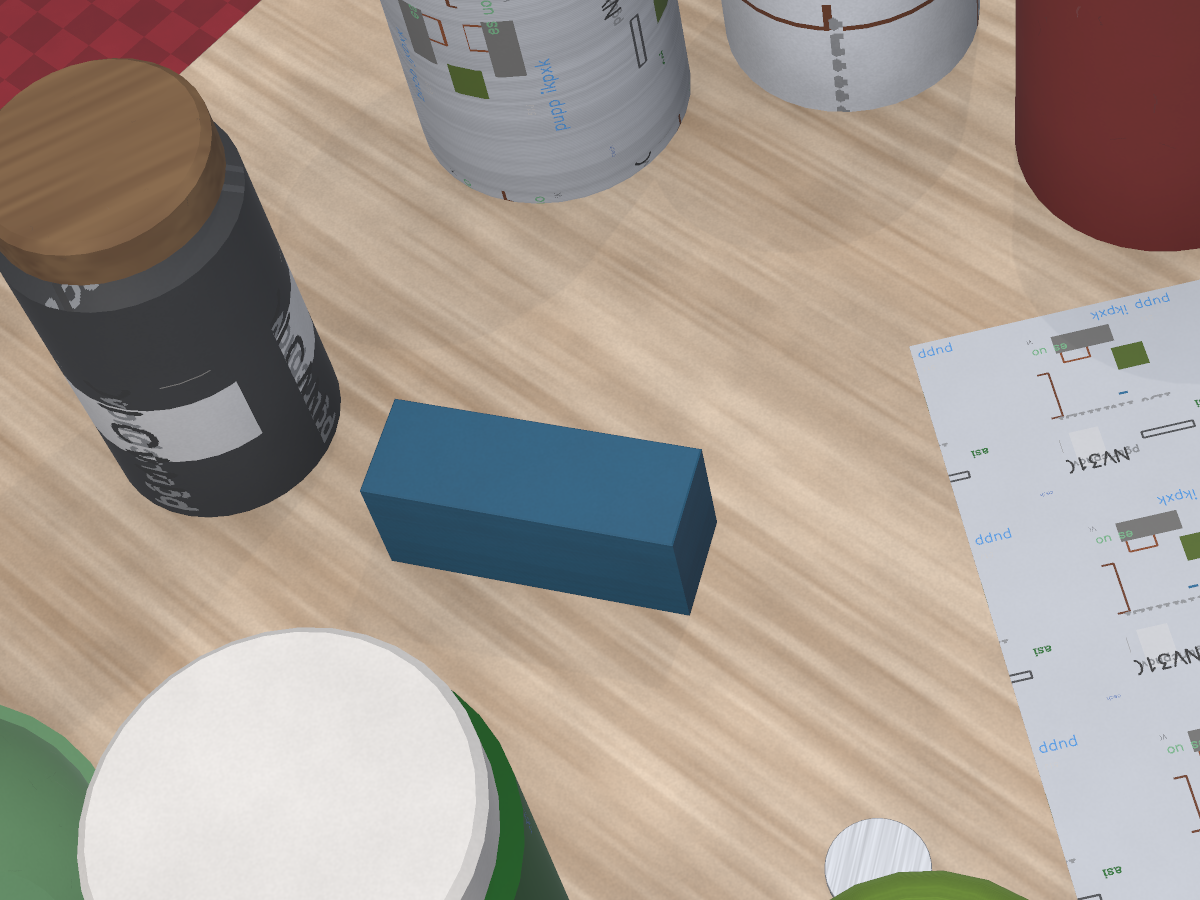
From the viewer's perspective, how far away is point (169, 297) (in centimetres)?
51.8

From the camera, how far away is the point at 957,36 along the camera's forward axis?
2.054 ft

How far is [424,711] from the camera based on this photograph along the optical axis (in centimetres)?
43.1

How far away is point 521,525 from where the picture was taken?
1.798 feet

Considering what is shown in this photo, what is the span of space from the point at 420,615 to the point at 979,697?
13.8 centimetres

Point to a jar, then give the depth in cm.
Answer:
[162, 287], 51.6 cm

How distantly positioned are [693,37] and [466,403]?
133 mm

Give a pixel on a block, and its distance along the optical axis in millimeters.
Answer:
[542, 505], 546 millimeters

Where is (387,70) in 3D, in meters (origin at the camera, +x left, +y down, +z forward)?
(0.061, -0.109, 0.673)

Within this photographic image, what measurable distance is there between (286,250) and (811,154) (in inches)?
5.76

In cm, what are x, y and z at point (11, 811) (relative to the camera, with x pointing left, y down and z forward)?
(13.8, 8.5, 54.6)

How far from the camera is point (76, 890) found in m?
0.54

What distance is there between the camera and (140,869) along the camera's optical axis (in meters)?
0.42

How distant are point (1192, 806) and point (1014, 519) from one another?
0.273ft

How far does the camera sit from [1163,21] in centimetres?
52.8

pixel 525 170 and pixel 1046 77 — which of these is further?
pixel 525 170

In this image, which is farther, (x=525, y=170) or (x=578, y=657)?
(x=525, y=170)

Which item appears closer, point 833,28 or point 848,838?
point 848,838

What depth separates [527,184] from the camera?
0.62 m
